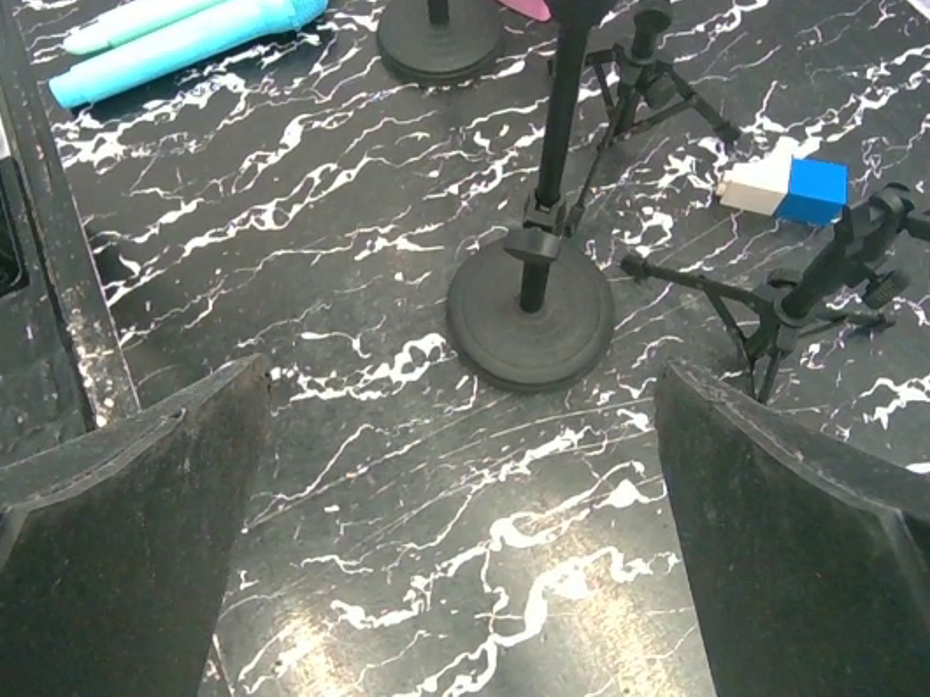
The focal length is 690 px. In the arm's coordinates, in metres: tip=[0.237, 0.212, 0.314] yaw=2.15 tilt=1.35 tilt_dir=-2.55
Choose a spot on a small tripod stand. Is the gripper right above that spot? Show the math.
Small tripod stand: pixel (646, 78)
Going straight down, the gripper lands at: (478, 549)
Offset right in the image ≈ 0.113 m
Offset up in the image ≈ 0.279 m
Image right, in the arm's axes = (cos(yaw), sin(yaw)) = (cos(2.15), sin(2.15)) = (-0.547, 0.837)
Image up, in the arm's axes = (-sin(yaw), cos(yaw)) = (-0.837, -0.547)
Move = offset right × image right + offset up × image up = 0.113 × (-0.547, 0.837) + 0.279 × (-0.837, -0.547) = (-0.295, -0.058) m
Target = tip + move = (0.237, 0.212) + (-0.295, -0.058) = (-0.058, 0.154) m
Length of the move = √((-0.295)² + (-0.058)²) = 0.301 m
Lined up (within 0.02 m)? 0.301 ≥ 0.02, so no
